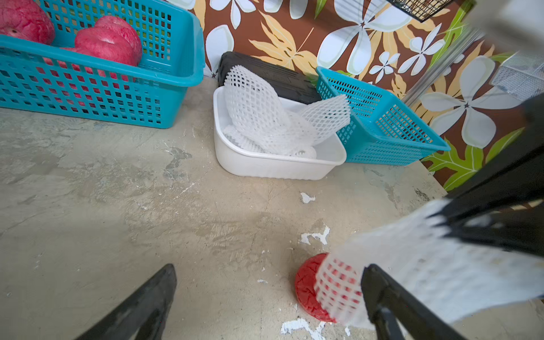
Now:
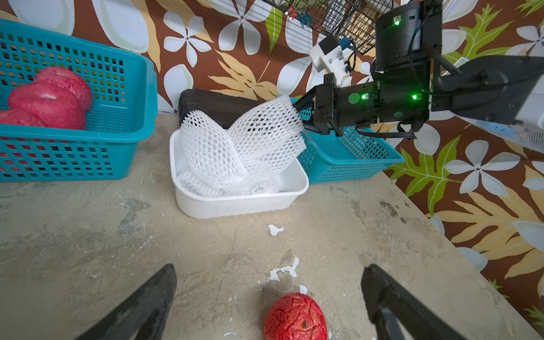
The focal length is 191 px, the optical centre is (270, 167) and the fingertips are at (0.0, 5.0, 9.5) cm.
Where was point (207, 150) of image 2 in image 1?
[254, 102]
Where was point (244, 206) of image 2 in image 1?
[279, 169]
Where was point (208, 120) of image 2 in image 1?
[254, 75]
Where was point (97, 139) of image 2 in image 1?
[153, 78]
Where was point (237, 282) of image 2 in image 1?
[269, 237]
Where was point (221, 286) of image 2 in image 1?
[255, 238]
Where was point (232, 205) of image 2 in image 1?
[269, 166]
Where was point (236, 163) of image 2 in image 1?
[282, 119]
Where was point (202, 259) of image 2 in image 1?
[238, 211]
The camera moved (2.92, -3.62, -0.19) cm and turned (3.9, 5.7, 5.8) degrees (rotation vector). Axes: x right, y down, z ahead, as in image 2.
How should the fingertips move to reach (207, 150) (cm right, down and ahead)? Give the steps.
Same point in image 1: (254, 102)
Lens distortion: small, but non-square pixels can throw off triangulation
Depth ≈ 29.3 cm
Right of the camera = (x - centre x) × depth / focal length = (207 - 270) × 29.3 / 191 = -9.7 cm
Down from the camera = (y - centre y) × depth / focal length = (150 - 167) × 29.3 / 191 = -2.6 cm
From the fingertips = (right, down, depth) - fingertips = (-9.7, -2.6, 29.3) - (0.0, 5.0, 9.5) = (-9.7, -7.6, 19.8) cm
Is that point where the fingertips would close? no
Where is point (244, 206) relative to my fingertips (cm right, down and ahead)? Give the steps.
Same point in image 1: (279, 169)
Lens distortion: small, but non-square pixels can throw off triangulation
Depth ≈ 30.5 cm
Right of the camera ≈ -4.2 cm
Down from the camera ≈ 5.8 cm
From the fingertips = (right, down, depth) - fingertips = (-4.2, 5.8, 30.5) - (0.0, 5.0, 9.5) = (-4.2, 0.8, 21.0) cm
Is that point where the fingertips would close? no
